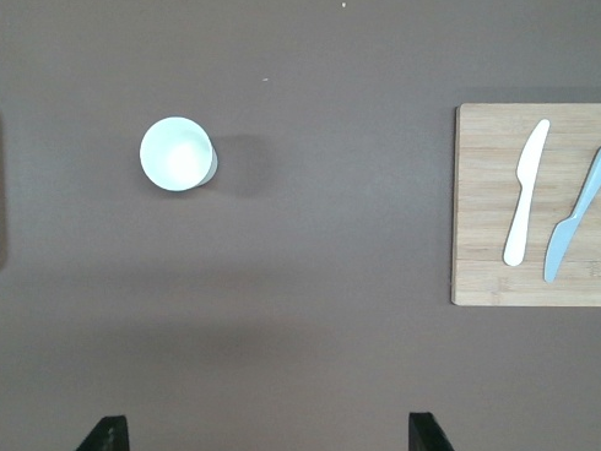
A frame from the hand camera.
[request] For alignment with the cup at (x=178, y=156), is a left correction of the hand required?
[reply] yes
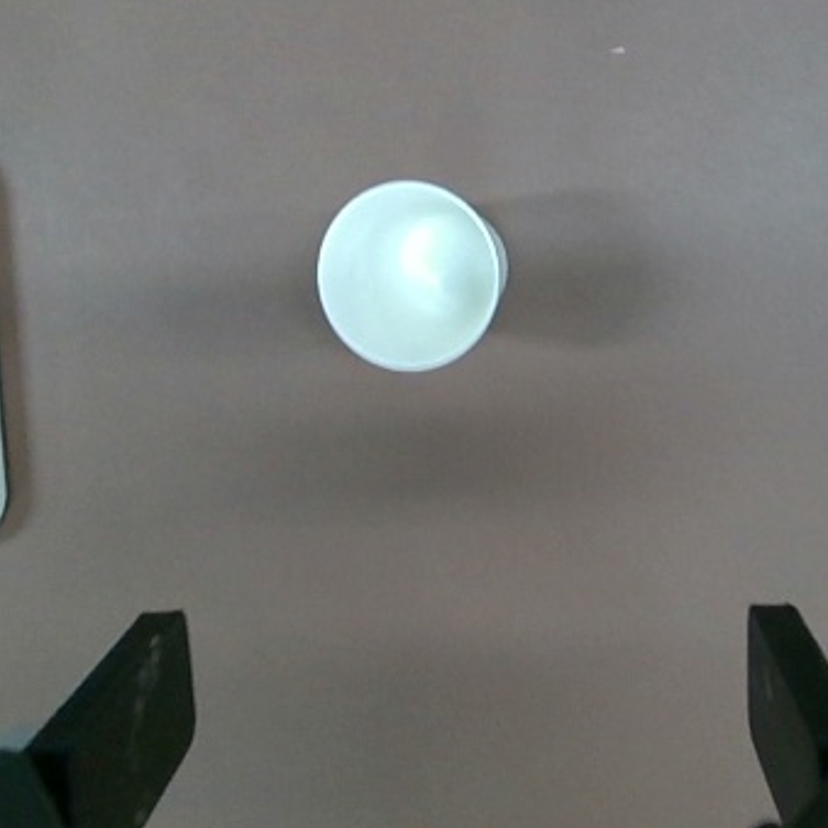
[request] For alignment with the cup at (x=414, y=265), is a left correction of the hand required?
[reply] yes
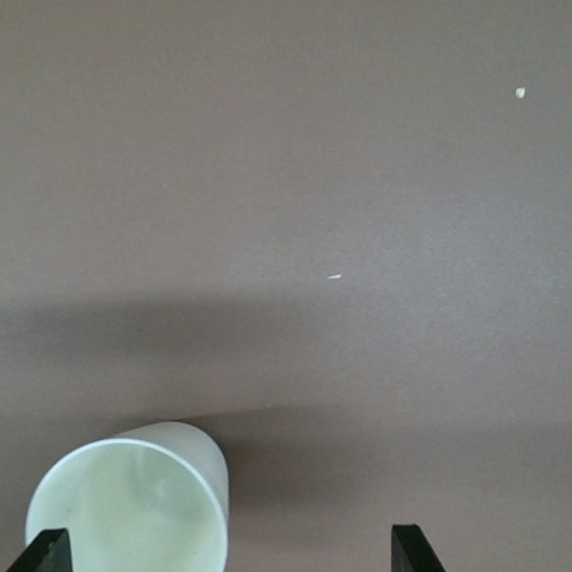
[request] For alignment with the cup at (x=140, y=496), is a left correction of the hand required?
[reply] yes
